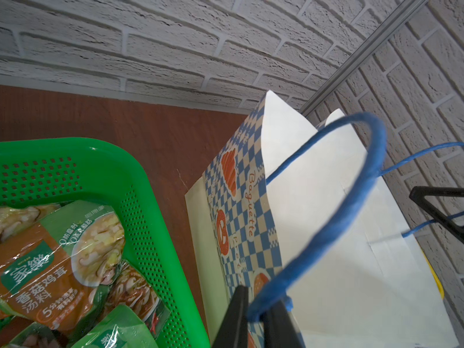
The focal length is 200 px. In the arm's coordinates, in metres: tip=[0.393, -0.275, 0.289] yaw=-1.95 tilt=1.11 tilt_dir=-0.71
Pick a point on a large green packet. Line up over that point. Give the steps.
Large green packet: pixel (121, 331)
Spot straight below the gripper: (167, 296)
Gap right in the picture ≈ -0.039 m
Gap up in the picture ≈ -0.033 m
Picture right, in the arm's axes = (cos(yaw), sin(yaw)) = (cos(-1.95), sin(-1.95)) = (-0.370, -0.929)
Picture up, in the arm's axes = (-sin(yaw), cos(yaw)) = (0.929, -0.370)
Move = gap right × picture right + gap up × picture up = -0.039 × (-0.370, -0.929) + (-0.033) × (0.929, -0.370) = (-0.016, 0.048) m
New position = tip + move = (0.393, -0.275) + (-0.016, 0.048) = (0.377, -0.227) m
Distance to move = √((-0.016)² + 0.048²) = 0.051 m
Lined up to begin with (within 0.02 m)? 0.051 ≥ 0.02, so no
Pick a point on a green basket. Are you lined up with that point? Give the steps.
Green basket: pixel (47, 170)
Spot straight below the gripper: (167, 296)
Gap right in the picture ≈ -0.161 m
Gap up in the picture ≈ 0.121 m
Picture right, in the arm's axes = (cos(yaw), sin(yaw)) = (cos(-1.95), sin(-1.95)) = (-0.370, -0.929)
Picture up, in the arm's axes = (-sin(yaw), cos(yaw)) = (0.929, -0.370)
Move = gap right × picture right + gap up × picture up = -0.161 × (-0.370, -0.929) + 0.121 × (0.929, -0.370) = (0.172, 0.105) m
New position = tip + move = (0.393, -0.275) + (0.172, 0.105) = (0.565, -0.170) m
Distance to move = √(0.172² + 0.105²) = 0.202 m
Lined up (within 0.02 m)? 0.202 ≥ 0.02, so no
